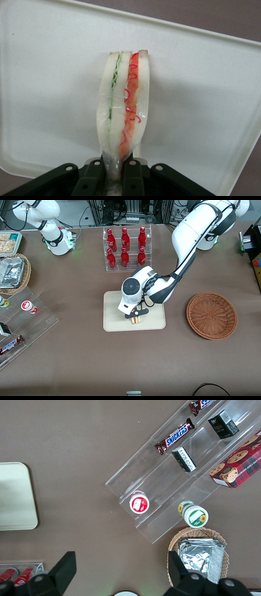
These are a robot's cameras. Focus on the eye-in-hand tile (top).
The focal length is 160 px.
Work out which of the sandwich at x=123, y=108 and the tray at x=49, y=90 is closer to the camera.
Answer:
Of the sandwich at x=123, y=108 and the tray at x=49, y=90, the lower depth value goes to the sandwich.
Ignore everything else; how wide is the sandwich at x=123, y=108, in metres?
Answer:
The breadth of the sandwich at x=123, y=108 is about 0.048 metres.
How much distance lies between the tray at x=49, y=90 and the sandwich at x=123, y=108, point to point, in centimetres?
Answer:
Between the tray at x=49, y=90 and the sandwich at x=123, y=108, the distance is 13.0 centimetres.
